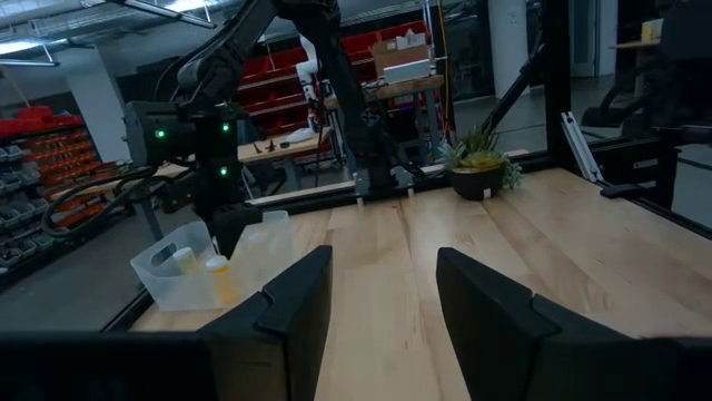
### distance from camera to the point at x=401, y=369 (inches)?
12.7 in.

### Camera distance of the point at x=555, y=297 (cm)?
37.1 cm.

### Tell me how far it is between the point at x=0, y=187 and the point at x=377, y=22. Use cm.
413.2 cm.

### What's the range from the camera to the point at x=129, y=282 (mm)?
2812 mm.

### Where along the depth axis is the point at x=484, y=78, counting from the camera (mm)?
4540 mm.

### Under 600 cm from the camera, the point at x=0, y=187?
Yes.

